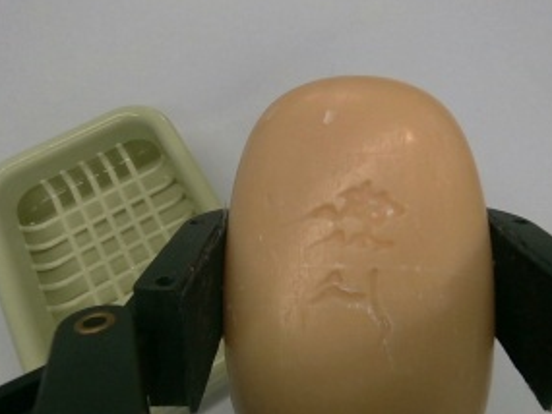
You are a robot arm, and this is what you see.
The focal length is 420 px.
1. Please tell me the depth of the spot at pixel (206, 169) as seen from the camera. Report lengths in mm. Tell me briefly.
About 211 mm.
2. Estimate the true distance between the spot at pixel (277, 159) and the spot at pixel (144, 190). Report lengths in mm. Tell me briefly.
roughly 120 mm
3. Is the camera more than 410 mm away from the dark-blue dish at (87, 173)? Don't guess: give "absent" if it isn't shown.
absent
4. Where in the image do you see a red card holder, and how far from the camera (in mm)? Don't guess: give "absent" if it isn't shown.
absent
5. I need the actual distance from the spot at pixel (492, 194) to the pale green soap dish at (80, 223), not the on-screen one. Report lengths in mm. Tell me briefly. Don't guess: give "absent" if it isn't shown.
Estimated: 188 mm.
